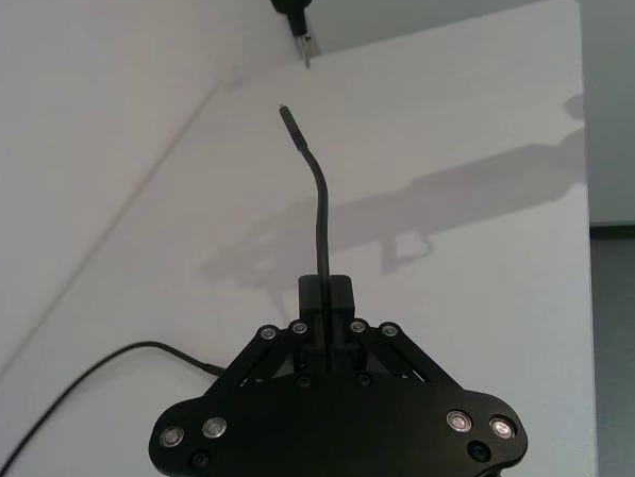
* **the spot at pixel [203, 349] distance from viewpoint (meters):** 0.346
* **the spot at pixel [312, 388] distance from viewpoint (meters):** 0.113
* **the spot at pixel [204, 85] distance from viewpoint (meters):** 0.793
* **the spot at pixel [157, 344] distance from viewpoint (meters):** 0.368
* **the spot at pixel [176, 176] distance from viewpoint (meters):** 0.618
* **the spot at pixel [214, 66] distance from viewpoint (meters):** 0.827
